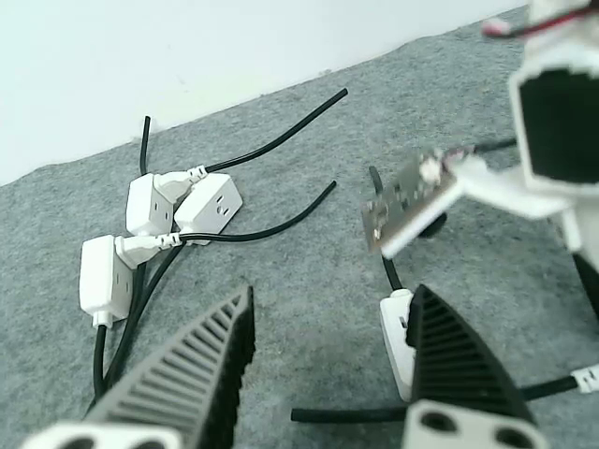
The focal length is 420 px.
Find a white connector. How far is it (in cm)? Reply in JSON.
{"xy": [209, 208], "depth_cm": 29.1}
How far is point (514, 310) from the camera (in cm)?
22.1
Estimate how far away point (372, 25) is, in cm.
45.2
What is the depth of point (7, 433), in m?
0.220
